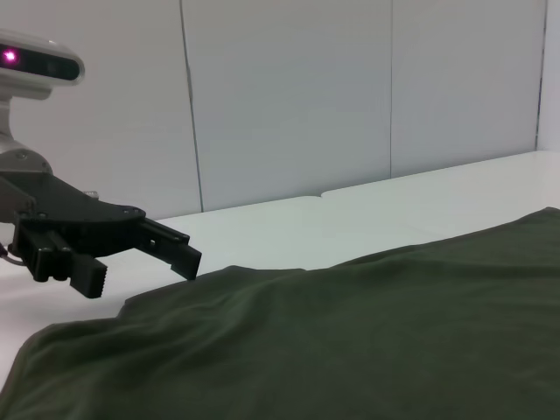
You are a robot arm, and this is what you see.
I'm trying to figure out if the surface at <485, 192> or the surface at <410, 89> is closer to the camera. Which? The surface at <485, 192>.
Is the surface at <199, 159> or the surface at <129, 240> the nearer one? The surface at <129, 240>.
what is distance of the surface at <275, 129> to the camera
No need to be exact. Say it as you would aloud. Ninety-five centimetres.
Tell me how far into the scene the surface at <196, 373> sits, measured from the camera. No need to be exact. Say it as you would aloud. Forty centimetres.
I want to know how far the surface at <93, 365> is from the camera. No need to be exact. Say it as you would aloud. Forty-two centimetres.
